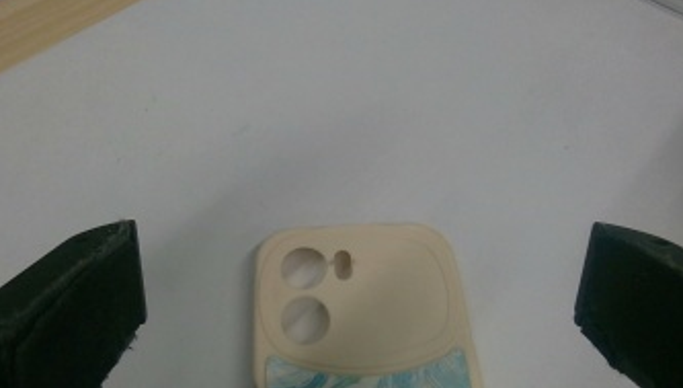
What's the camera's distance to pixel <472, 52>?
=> Roughly 26.4cm
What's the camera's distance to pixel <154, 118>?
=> Roughly 22.5cm
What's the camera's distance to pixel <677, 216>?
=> Roughly 21.6cm
